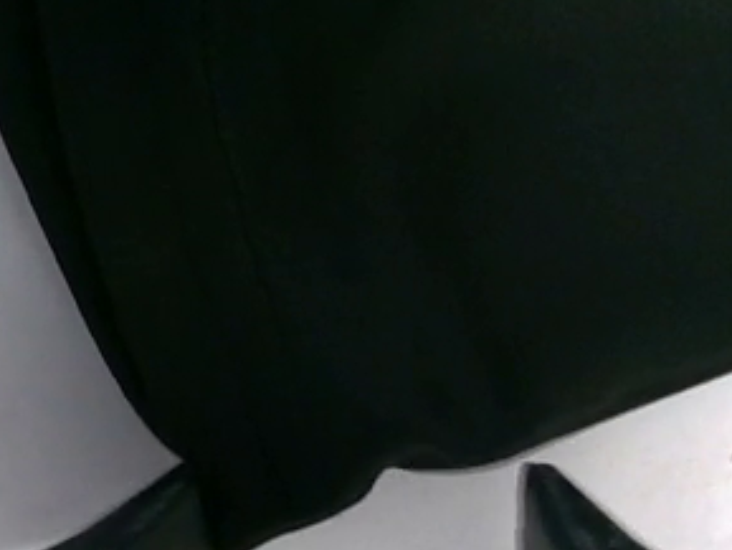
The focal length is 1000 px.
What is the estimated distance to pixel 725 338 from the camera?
0.166 metres

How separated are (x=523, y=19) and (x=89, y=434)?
83 mm

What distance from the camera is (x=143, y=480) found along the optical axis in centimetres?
14.9

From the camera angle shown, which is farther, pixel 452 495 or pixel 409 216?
pixel 452 495

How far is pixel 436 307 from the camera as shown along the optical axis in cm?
14.7

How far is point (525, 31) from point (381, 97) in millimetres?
21

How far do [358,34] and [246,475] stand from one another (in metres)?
0.066

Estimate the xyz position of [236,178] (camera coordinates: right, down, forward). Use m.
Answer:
(-0.017, -0.012, 0.130)

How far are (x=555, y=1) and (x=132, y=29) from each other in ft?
0.178

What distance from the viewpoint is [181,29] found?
12.1 centimetres

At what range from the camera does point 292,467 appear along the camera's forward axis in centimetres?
15.1

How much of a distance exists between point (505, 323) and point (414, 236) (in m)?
0.022

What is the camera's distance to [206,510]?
13.3cm

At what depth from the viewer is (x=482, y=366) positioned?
0.153 m

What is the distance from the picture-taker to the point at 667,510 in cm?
18.6

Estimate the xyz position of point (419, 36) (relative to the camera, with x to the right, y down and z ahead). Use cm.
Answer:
(0.7, -3.0, 12.9)

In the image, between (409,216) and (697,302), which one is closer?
(409,216)

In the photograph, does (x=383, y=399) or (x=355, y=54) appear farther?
(x=383, y=399)

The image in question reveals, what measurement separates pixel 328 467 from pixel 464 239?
41mm

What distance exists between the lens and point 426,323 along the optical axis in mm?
147

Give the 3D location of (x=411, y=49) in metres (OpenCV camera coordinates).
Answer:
(0.006, -0.029, 0.130)
